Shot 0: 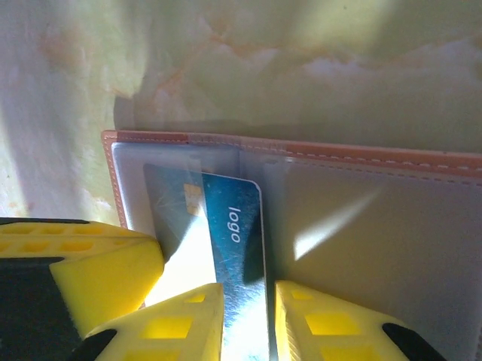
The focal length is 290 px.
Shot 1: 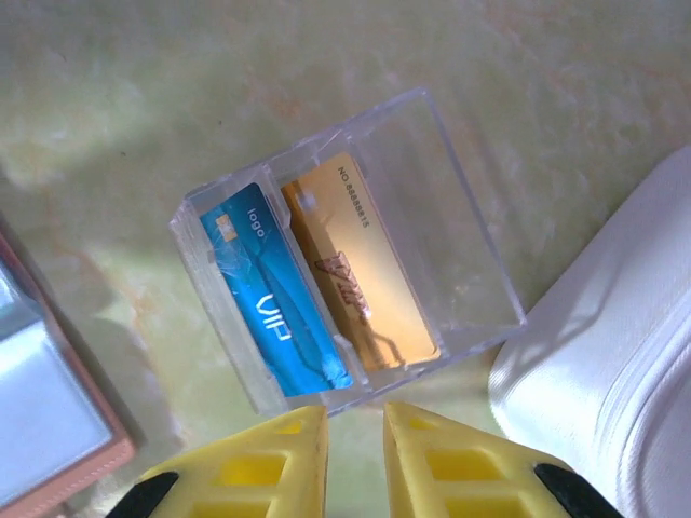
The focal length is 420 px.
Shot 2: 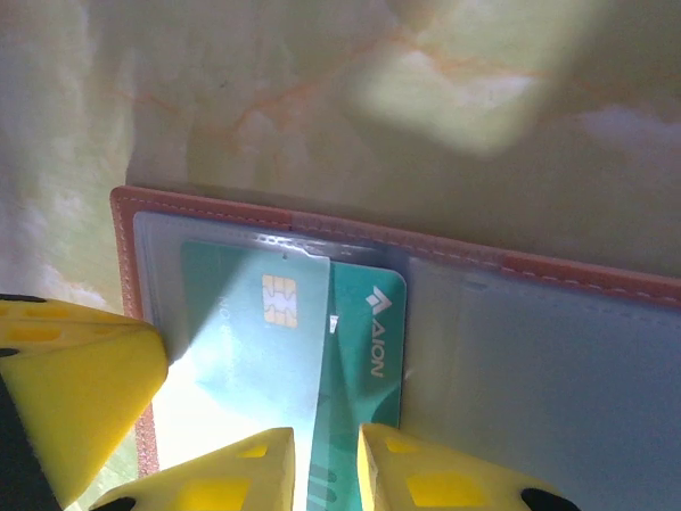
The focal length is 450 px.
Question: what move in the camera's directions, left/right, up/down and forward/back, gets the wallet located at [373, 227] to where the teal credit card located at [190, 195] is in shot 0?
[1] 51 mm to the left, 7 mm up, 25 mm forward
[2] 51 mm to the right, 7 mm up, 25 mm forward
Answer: 1

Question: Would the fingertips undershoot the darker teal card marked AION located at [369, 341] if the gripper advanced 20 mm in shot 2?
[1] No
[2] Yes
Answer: 1

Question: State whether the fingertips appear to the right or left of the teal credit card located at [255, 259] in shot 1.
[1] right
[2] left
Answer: 1

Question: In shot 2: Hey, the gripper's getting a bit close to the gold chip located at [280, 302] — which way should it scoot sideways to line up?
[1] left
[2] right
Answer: 1

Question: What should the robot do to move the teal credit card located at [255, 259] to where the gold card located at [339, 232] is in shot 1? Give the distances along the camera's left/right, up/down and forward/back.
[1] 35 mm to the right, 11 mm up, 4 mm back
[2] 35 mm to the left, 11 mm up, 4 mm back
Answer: 1

